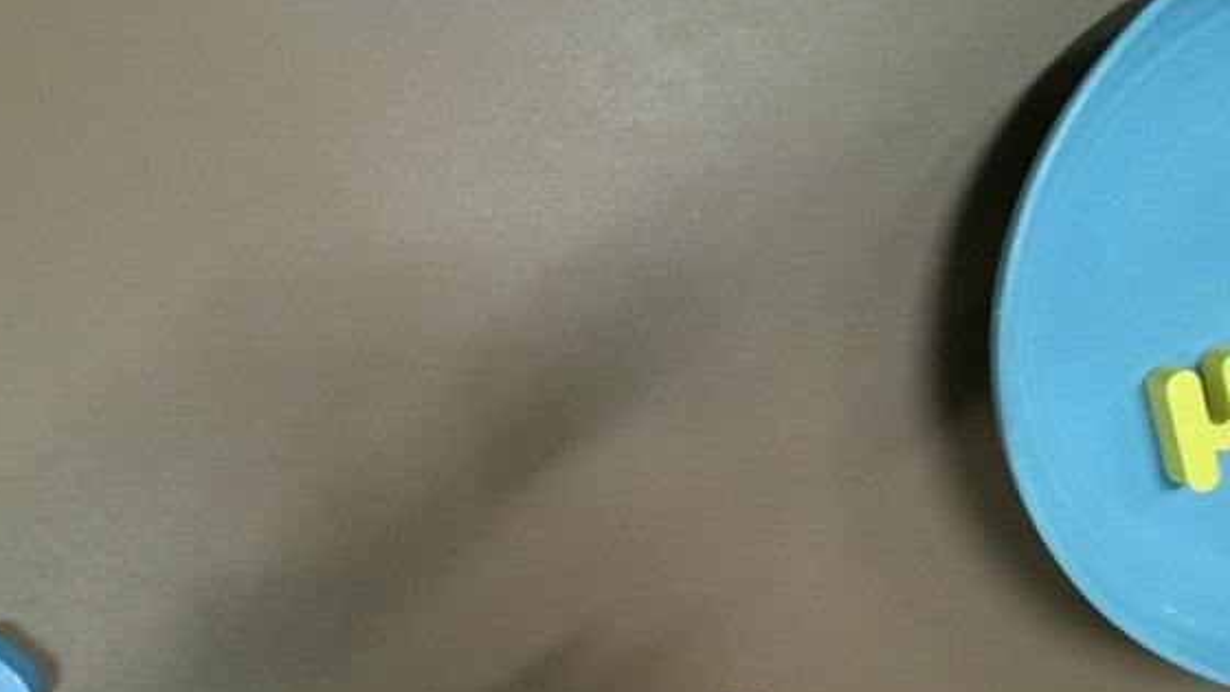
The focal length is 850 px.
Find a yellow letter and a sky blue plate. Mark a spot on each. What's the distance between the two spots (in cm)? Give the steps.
Yellow letter: at (1191, 420), depth ≈ 21.5 cm
Sky blue plate: at (1099, 469), depth ≈ 22.4 cm
Difference in the image plane ≈ 2.2 cm
Depth difference = 22.4 − 21.5 = 0.9 cm
Straight-line distance = √(difference in the image plane² + depth difference²) = √(2.2² + 0.9²) = 2.4 cm
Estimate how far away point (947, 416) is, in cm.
22.5
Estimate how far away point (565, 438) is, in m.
0.224
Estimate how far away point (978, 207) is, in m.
0.216
